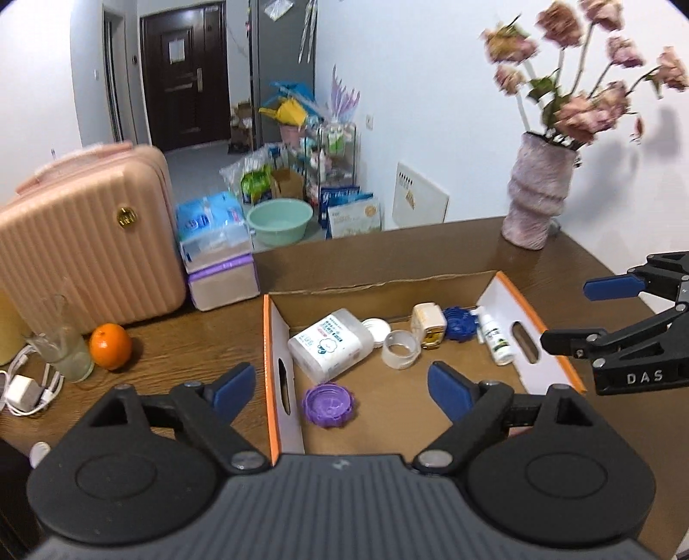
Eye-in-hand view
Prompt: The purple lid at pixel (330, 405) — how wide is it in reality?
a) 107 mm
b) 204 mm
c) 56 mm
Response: c

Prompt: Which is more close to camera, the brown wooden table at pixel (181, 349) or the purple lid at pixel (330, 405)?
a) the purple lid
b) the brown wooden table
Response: a

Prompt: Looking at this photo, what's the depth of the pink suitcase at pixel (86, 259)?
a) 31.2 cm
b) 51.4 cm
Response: a

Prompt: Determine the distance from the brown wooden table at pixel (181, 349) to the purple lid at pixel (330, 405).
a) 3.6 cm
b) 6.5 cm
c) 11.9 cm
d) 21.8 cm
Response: d

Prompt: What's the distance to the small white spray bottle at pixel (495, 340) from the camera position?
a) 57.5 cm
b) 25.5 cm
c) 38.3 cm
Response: c

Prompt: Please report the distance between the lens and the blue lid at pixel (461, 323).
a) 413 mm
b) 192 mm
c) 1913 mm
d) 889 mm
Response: a

